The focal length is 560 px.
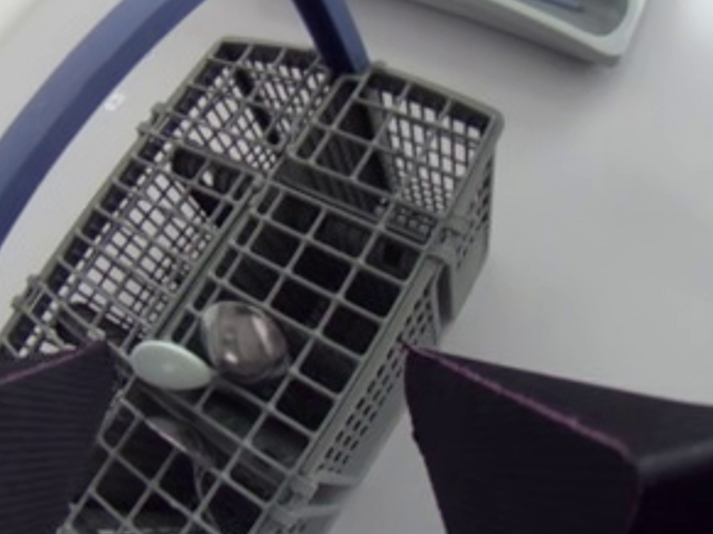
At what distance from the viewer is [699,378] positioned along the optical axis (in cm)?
26.0

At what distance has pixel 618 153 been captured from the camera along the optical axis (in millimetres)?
321

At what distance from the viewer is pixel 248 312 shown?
0.561 ft

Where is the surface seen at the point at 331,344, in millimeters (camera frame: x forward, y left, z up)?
(183, 8, -26)

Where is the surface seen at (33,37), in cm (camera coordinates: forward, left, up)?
(50.8, 35.9, 25.5)

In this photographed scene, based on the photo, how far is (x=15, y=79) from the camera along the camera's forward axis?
482 millimetres

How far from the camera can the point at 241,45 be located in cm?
24.9

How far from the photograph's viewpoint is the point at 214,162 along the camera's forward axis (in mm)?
222

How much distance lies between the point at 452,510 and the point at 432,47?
357mm

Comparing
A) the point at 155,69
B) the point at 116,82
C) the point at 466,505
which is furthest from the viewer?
the point at 155,69

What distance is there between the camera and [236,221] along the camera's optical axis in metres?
0.207

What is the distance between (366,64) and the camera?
0.225 meters

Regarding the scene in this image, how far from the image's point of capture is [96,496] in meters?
0.170

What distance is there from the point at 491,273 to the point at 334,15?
0.564 feet

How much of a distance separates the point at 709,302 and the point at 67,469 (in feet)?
1.039

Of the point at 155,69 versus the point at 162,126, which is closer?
the point at 162,126

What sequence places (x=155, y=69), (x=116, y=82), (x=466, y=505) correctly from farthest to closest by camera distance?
(x=155, y=69)
(x=116, y=82)
(x=466, y=505)

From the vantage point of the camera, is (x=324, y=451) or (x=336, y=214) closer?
(x=324, y=451)

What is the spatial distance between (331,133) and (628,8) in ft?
0.851

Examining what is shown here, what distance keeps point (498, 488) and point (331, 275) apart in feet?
0.440

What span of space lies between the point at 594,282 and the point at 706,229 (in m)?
0.085

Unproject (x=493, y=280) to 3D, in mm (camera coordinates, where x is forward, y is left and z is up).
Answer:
(306, -77, -8)

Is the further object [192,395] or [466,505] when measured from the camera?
[192,395]
